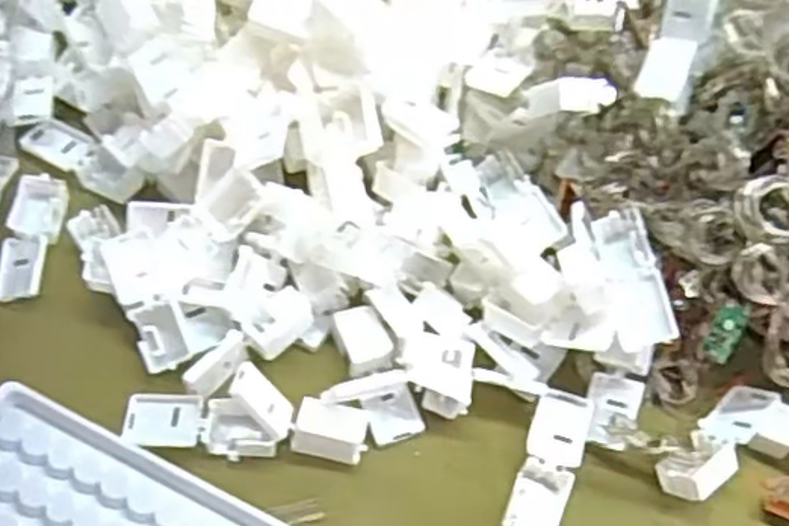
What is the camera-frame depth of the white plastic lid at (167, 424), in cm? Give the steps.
Edges: (123, 421), (204, 421)
Actual size across the line of sight ≈ 2.9 cm
Size in the image = 204 - 123 = 81 px
Focal length ≈ 910 px
Depth = focal length × actual size / size in the image = 910 × 2.9 / 81 = 32.6 cm
